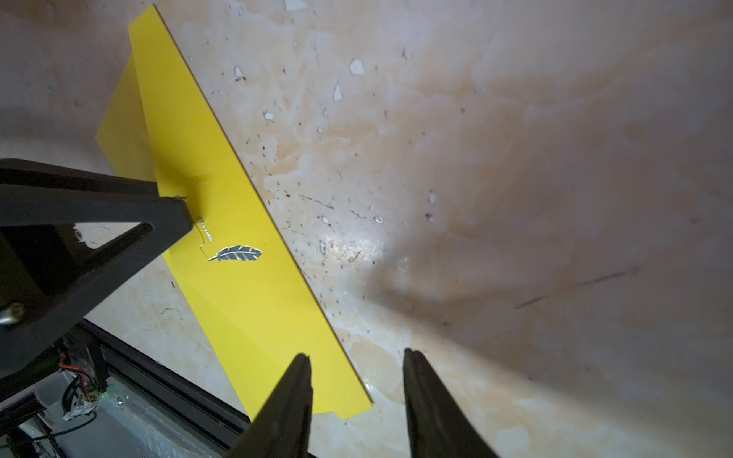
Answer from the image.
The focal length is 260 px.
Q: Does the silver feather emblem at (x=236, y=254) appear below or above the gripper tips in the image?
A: above
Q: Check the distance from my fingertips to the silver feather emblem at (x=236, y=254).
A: 9.4 centimetres
